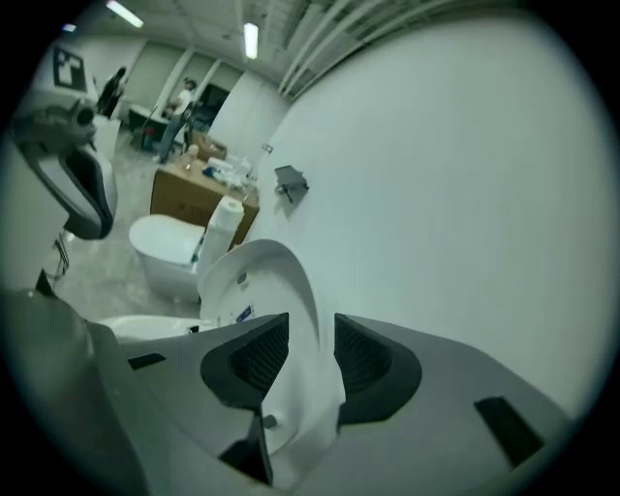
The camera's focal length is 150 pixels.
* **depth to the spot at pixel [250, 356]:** 2.6 inches
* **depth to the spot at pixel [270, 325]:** 3.7 inches
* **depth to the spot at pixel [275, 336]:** 3.7 inches
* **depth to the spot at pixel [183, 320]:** 15.7 inches
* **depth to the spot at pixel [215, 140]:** 106.3 inches
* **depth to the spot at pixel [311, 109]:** 44.5 inches
